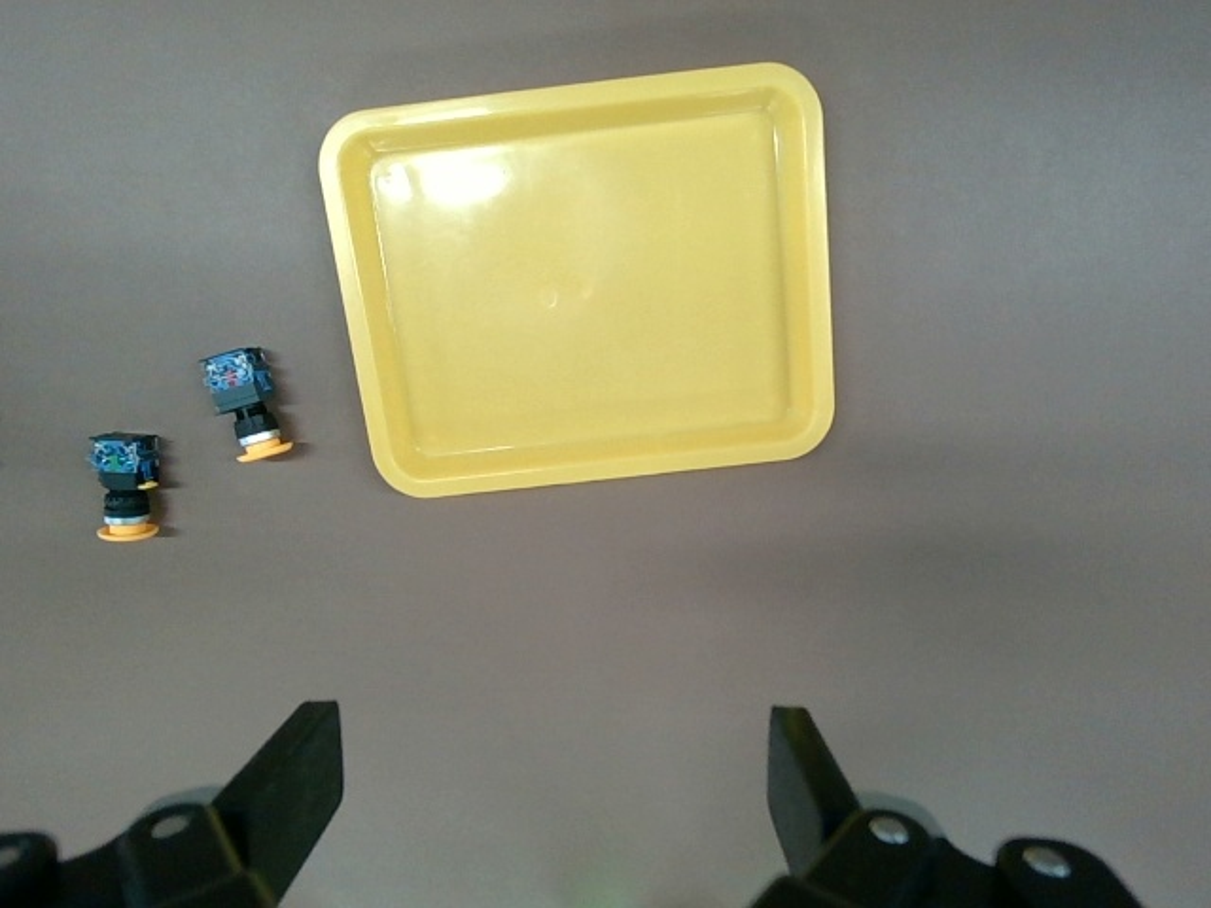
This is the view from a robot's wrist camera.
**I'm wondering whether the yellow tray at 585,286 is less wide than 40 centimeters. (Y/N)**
Y

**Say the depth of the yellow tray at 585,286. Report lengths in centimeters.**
52.6 centimeters

